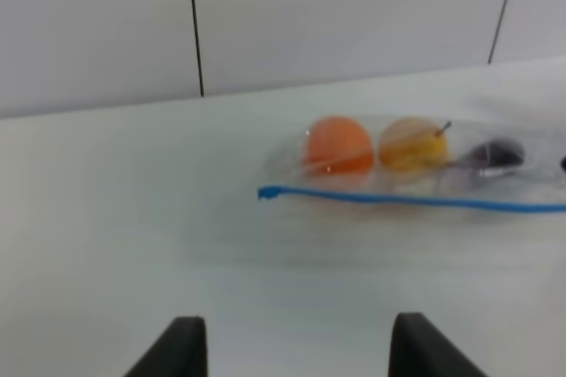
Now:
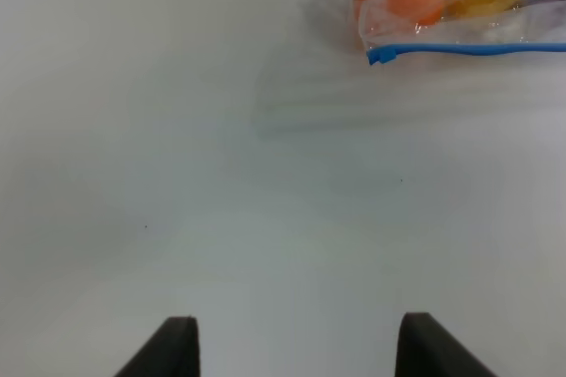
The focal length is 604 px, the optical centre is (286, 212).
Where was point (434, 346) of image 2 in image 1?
on the gripper
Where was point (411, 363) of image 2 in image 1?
on the gripper
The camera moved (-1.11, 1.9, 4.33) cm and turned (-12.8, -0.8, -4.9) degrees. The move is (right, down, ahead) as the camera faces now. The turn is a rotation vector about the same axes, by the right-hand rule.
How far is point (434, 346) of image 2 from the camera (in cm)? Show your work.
Same point in image 1: it moves with the camera, so can't triangulate
Depth by eye ≈ 10.5 cm
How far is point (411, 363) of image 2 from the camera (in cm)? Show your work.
Same point in image 1: it moves with the camera, so can't triangulate
Depth by eye ≈ 11.0 cm
